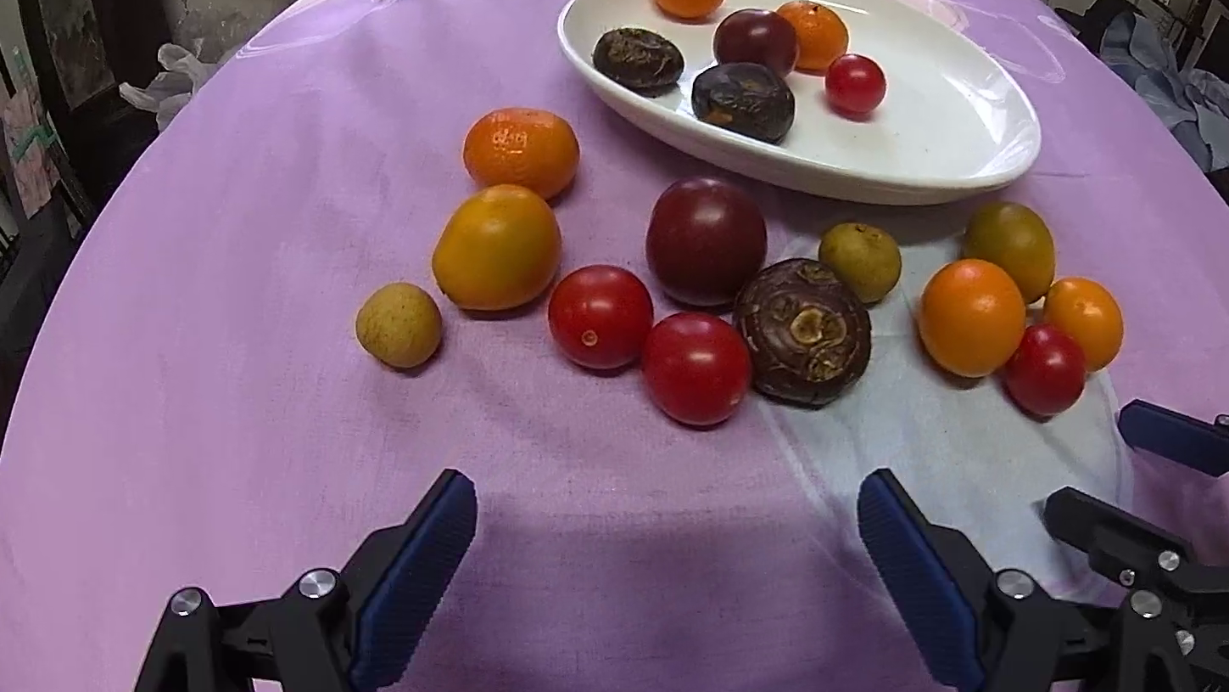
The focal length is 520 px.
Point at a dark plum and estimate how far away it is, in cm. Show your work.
Position in the image: (706, 242)
Edges: (645, 238), (767, 247)
Size in pixels = sqrt((767 - 645)**2 + (247 - 238)**2) = 122 px
Real size ~ 3.7 cm
Distance from the camera = focal length * real size / size in pixels = 520 * 3.7 / 122 = 15.8 cm
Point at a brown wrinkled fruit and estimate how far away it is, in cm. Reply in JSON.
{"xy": [801, 331], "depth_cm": 14.1}
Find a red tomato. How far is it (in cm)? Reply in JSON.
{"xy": [854, 85], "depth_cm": 21.1}
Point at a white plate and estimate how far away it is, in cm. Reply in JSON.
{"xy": [954, 153], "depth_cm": 21.8}
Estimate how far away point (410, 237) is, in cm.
17.8
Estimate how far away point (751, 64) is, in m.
0.201
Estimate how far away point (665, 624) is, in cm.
11.4
